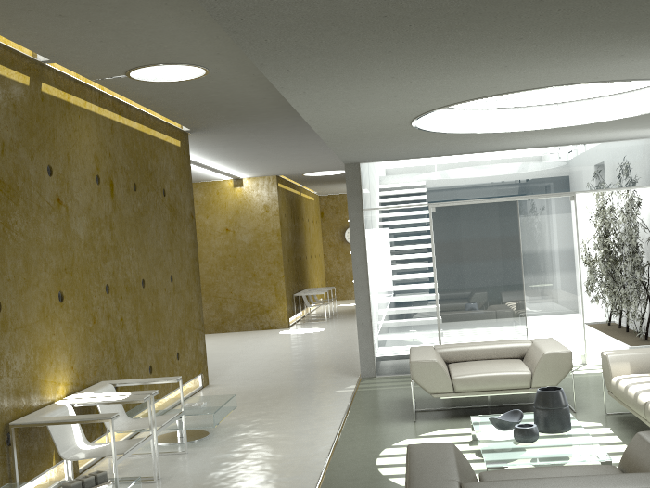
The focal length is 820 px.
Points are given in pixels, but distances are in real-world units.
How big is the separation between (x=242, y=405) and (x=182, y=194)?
2.83 metres

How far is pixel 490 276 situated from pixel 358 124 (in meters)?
3.80

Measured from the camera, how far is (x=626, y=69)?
5468 millimetres

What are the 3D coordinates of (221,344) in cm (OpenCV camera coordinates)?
(-196, 190, 1553)

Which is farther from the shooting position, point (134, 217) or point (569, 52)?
point (134, 217)

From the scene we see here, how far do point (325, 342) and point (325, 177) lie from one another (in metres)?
5.83

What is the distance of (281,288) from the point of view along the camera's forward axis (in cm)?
1768

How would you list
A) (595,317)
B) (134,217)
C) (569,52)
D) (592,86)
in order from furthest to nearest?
(595,317), (134,217), (592,86), (569,52)

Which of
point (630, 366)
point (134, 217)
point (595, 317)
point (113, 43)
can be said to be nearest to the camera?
point (113, 43)

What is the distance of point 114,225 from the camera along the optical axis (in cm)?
787

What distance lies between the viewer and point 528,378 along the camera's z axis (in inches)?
291

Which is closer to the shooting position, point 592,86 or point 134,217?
point 592,86

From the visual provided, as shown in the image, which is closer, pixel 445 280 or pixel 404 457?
pixel 404 457

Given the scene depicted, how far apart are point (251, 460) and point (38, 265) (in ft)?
7.43

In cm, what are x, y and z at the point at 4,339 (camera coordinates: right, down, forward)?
(-218, 65, 562)

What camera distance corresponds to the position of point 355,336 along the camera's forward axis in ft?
49.6

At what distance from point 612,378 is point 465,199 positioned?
151 inches

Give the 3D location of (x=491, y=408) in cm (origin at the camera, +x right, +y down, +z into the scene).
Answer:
(161, 159, 786)

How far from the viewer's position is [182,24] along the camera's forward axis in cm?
580

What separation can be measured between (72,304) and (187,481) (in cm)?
177

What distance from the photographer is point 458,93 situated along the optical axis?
590cm

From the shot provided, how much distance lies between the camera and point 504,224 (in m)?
10.1

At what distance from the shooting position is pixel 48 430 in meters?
5.67
